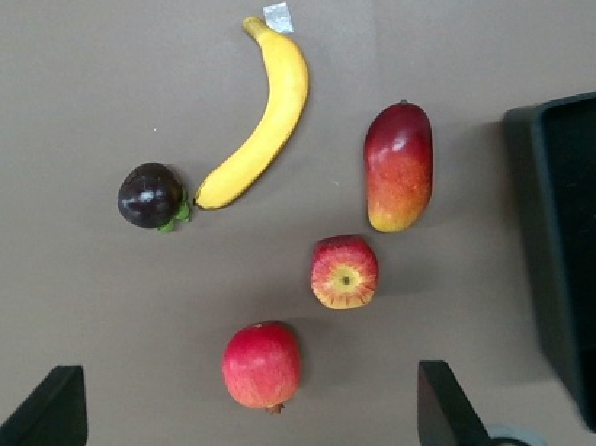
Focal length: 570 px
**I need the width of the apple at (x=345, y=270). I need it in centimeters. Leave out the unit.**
6.2

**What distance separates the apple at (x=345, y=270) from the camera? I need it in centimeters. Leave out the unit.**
51.2

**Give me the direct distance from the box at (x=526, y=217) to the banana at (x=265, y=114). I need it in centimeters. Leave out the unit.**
26.6

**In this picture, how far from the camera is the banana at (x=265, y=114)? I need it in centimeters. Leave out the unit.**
55.5

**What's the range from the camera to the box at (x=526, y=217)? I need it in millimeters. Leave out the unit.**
523

